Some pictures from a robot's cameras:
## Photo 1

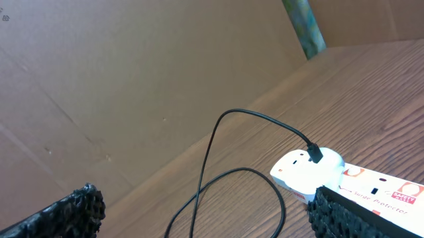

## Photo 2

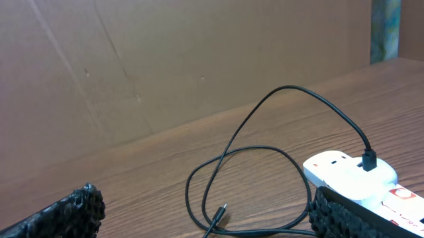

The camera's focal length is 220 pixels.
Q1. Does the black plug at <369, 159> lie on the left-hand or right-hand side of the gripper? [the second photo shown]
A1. right

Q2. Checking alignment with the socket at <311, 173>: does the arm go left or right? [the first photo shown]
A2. right

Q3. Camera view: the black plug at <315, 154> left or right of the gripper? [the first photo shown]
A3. right

